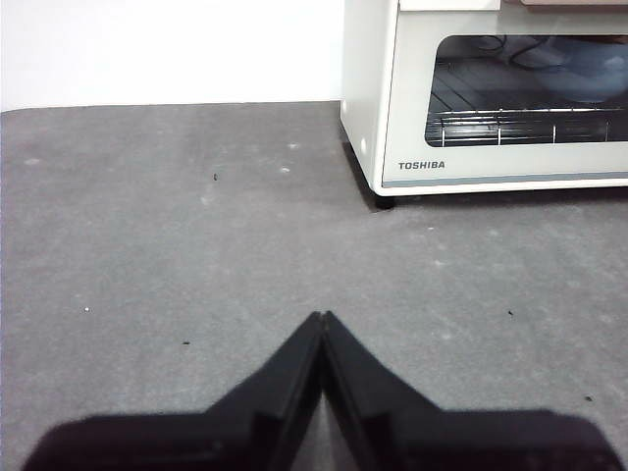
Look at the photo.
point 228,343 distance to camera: 28.1 cm
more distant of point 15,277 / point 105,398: point 15,277
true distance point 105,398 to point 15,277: 15.1 cm
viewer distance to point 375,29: 36.3 cm
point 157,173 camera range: 48.7 cm
